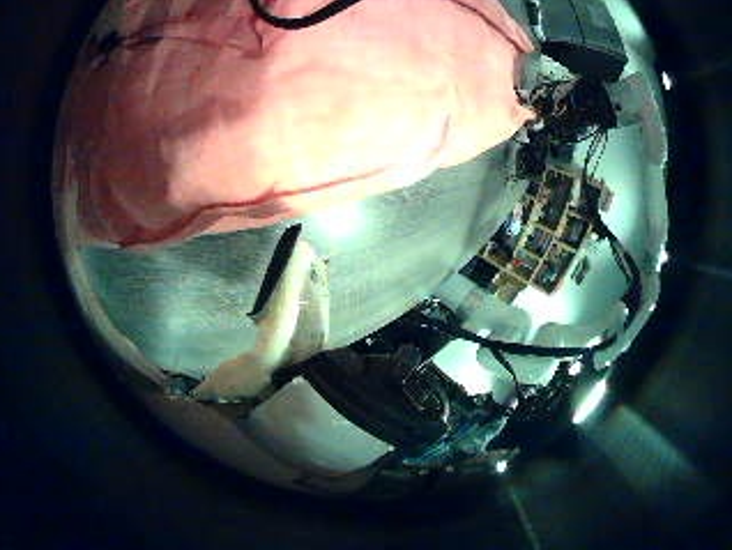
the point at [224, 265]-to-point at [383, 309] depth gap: 16.4cm
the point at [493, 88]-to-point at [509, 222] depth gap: 121.6cm
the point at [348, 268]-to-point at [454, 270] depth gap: 20.0cm
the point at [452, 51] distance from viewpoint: 4.3cm
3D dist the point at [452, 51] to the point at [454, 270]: 37.0cm
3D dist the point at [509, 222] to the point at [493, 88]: 169.4cm
